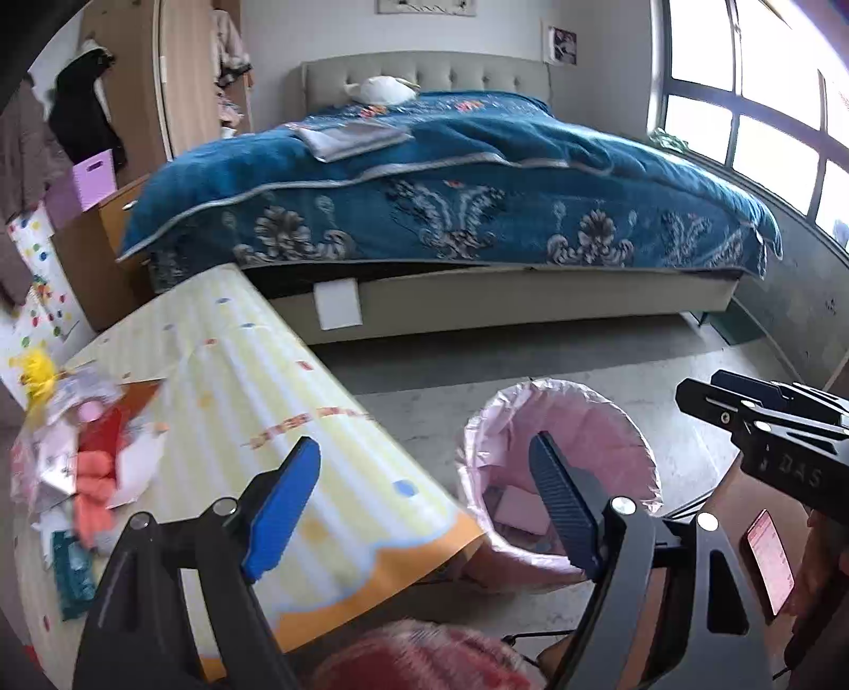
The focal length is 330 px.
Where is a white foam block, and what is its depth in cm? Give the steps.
Location: (337, 298)
Edges: (315, 307), (359, 301)
Apparent size = sqrt((359 - 315)^2 + (307 - 301)^2) = 44 px
Actual size: about 8.5 cm
Distance = focal length * actual size / apparent size = 330 * 8.5 / 44 = 63.8 cm
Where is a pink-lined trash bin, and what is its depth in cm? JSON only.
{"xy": [520, 554], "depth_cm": 27.2}
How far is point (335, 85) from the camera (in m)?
1.527
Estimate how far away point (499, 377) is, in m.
0.797
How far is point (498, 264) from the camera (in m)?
0.583
